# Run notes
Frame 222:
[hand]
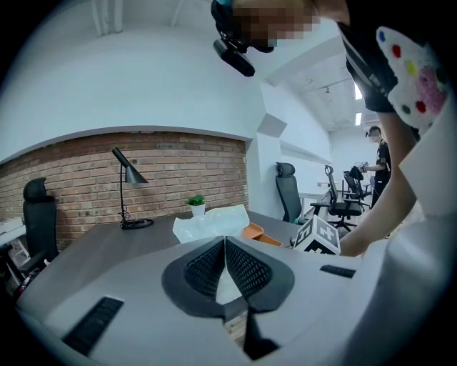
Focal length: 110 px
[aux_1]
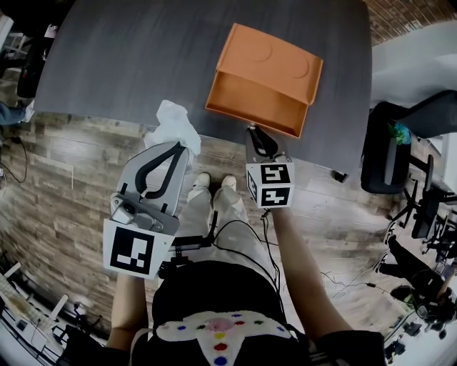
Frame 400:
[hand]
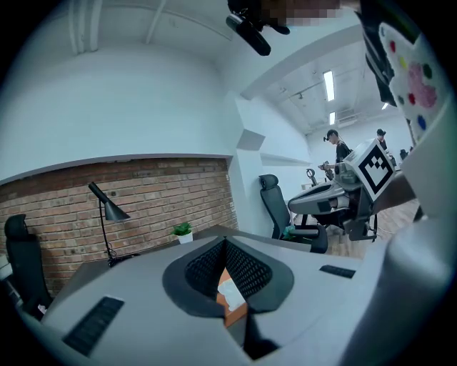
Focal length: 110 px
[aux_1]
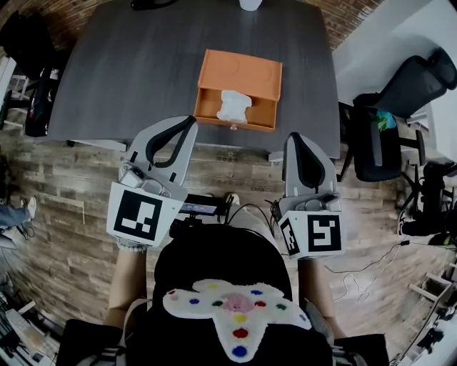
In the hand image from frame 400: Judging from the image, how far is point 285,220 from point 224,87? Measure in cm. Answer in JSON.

{"estimate_cm": 195.2}

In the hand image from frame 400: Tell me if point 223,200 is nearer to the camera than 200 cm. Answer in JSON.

{"estimate": true}

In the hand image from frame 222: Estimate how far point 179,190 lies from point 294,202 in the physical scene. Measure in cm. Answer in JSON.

{"estimate_cm": 122.7}

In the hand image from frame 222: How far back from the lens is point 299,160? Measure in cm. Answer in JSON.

{"estimate_cm": 208.9}

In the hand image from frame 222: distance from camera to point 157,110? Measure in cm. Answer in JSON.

{"estimate_cm": 62.2}

